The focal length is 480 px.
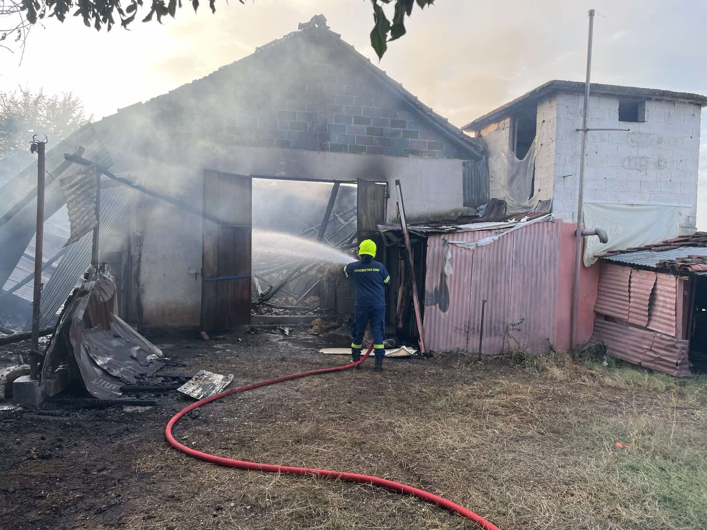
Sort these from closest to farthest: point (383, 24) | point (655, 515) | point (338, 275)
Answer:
point (383, 24), point (655, 515), point (338, 275)

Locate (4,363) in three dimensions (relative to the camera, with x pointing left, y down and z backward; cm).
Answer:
(501, 141, -682)

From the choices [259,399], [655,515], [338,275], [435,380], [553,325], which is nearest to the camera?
[655,515]

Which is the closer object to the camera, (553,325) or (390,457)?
(390,457)

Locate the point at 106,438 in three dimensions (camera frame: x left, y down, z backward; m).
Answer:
(2.27, 1.60, -4.38)

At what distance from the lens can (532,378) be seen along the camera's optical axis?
7.01 metres

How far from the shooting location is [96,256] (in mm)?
6086

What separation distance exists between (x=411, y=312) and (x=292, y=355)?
2395mm

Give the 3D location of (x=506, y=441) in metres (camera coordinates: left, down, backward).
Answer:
(-1.47, 1.69, -4.56)

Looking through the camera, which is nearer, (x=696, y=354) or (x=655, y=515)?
(x=655, y=515)

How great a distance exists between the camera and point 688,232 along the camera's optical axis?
917cm

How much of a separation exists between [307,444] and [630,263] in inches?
247

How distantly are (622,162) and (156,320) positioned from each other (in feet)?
30.5

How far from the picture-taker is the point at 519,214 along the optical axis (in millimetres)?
8812

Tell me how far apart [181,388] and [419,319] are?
404cm

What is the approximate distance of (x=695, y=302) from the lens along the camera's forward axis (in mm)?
8367

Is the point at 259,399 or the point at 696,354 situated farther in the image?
the point at 696,354

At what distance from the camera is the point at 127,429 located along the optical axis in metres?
4.59

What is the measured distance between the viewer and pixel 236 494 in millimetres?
3412

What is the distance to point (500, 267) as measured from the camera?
317 inches

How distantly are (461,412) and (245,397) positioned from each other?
2530mm

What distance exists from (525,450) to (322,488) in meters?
1.98

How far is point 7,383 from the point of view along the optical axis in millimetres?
5301
